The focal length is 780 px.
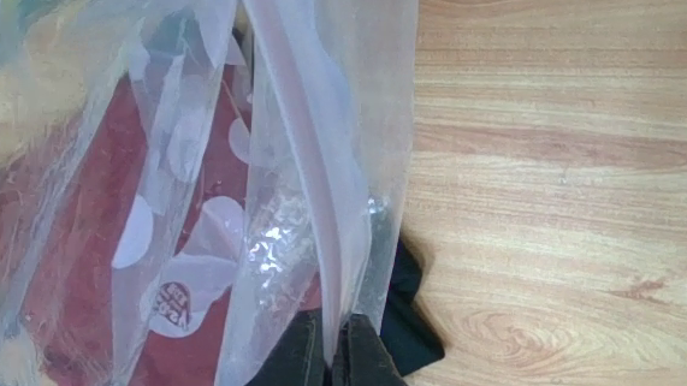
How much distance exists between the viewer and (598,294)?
35.2 cm

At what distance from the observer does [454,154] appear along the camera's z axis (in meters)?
0.365

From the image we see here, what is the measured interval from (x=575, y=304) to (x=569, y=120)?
0.289 feet

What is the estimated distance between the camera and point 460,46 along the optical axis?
13.56 inches

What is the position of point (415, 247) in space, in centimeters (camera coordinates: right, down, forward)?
(3.6, 2.8, 39.4)

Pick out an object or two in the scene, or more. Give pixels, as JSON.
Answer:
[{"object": "bag", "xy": [108, 136]}, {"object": "zipper", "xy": [290, 118]}]

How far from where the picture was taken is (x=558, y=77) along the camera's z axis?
328mm

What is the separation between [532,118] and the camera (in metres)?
0.340

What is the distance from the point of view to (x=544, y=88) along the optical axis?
332mm

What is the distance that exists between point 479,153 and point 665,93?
84 mm

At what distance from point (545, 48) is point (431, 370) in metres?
0.185

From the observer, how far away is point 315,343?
12.4 cm

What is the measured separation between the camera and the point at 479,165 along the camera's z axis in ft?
1.183

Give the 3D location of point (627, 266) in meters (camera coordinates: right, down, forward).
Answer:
(0.124, 0.033, 0.341)
